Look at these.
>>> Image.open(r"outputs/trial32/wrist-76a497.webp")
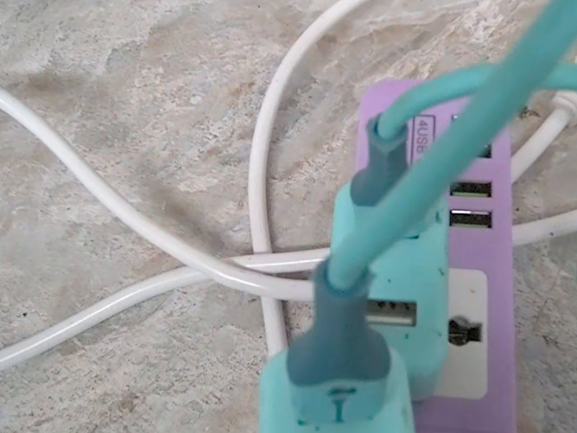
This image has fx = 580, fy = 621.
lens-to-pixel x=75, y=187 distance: 27 cm
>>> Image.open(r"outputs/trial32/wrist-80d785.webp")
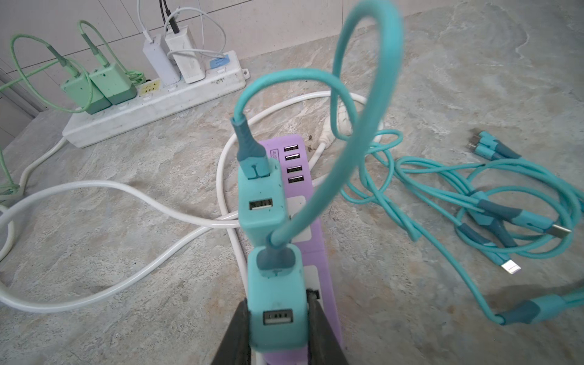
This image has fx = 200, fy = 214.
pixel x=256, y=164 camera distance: 10 cm
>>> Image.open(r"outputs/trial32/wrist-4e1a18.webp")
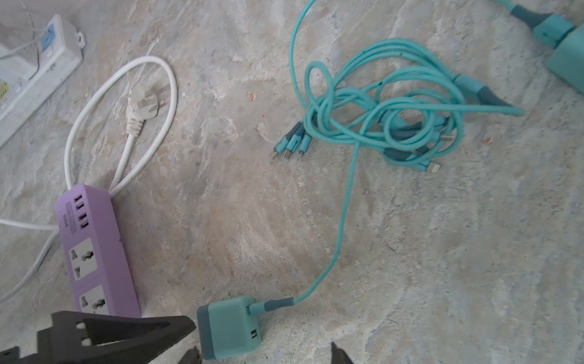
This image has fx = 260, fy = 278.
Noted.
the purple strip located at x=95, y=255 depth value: 24 cm
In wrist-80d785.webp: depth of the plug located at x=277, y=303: 9 cm
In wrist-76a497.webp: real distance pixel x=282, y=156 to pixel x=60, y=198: 10 cm
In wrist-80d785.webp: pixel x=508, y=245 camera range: 14 cm
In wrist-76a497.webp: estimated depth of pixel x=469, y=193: 17 cm
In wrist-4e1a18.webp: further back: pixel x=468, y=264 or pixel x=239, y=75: pixel x=239, y=75
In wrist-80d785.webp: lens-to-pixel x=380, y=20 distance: 5 cm
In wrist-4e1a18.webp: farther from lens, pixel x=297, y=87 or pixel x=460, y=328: pixel x=297, y=87
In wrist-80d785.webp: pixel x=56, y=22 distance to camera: 39 cm
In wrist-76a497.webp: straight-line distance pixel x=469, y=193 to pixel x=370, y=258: 11 cm
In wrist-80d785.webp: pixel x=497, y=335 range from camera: 13 cm
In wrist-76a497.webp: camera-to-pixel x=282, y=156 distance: 25 cm
